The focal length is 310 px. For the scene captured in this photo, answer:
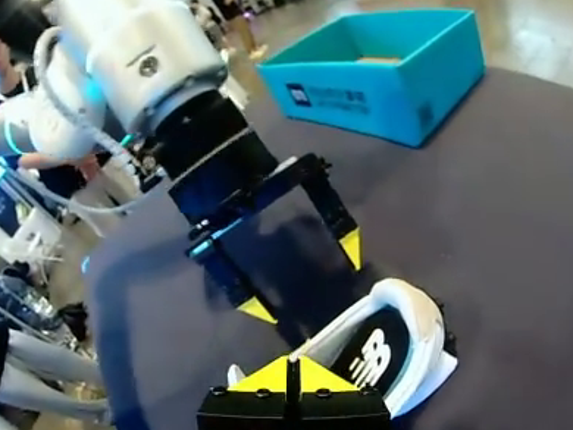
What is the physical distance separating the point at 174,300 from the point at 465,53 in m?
0.659

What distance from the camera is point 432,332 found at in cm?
18.2

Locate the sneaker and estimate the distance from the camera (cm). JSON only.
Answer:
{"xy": [378, 354], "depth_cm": 20.9}

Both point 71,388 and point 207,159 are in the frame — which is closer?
point 207,159

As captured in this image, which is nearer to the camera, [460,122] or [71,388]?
[460,122]

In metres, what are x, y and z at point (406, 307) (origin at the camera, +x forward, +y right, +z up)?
(0.191, 0.081, -0.061)

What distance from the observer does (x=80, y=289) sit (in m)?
2.427

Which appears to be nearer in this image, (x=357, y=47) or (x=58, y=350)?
(x=357, y=47)

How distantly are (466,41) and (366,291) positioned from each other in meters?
0.474

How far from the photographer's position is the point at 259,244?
1.503 ft

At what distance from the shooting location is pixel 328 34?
67.6cm

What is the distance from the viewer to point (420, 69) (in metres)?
0.377

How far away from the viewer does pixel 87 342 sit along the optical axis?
6.172ft

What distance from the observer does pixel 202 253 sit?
0.248 meters

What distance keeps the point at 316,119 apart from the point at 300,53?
0.643 ft

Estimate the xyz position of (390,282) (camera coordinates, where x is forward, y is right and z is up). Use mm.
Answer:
(207, 73, -47)

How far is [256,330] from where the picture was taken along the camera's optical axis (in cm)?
35.9

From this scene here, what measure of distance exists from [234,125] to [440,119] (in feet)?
1.260
